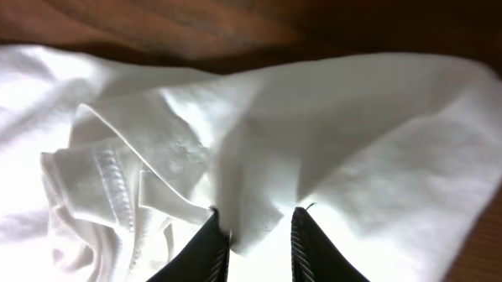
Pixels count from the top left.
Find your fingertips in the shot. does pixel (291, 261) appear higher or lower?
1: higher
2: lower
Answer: 2
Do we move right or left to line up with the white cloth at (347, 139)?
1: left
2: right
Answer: 2
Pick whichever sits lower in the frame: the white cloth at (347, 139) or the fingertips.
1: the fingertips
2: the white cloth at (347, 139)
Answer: 1
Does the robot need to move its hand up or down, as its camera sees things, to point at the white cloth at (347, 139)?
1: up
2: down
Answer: 1
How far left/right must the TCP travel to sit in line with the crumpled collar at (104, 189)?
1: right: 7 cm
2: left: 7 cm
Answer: 2
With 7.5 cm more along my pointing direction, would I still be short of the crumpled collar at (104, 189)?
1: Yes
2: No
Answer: 2
